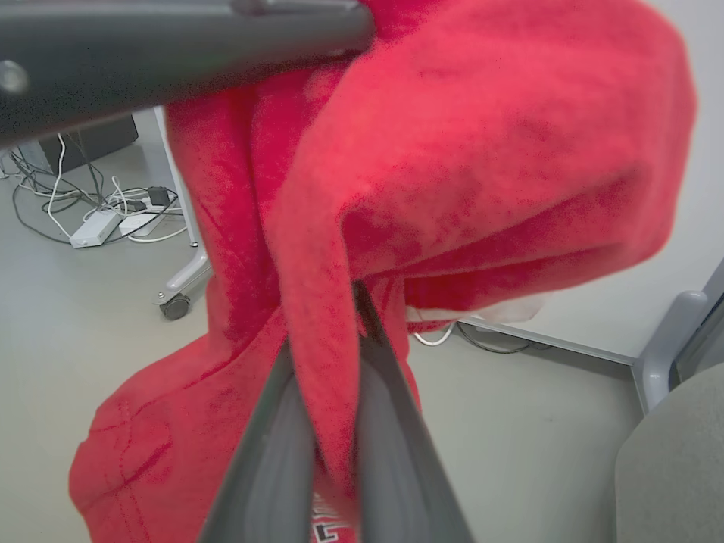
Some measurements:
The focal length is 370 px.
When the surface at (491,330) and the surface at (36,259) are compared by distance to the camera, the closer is the surface at (491,330).
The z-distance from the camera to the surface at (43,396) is 25.7 inches.
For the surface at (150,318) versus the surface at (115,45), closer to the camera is the surface at (115,45).
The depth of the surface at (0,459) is 21.8 inches.
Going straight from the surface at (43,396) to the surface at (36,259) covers 22.2 inches.
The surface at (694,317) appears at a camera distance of 22.9 inches.
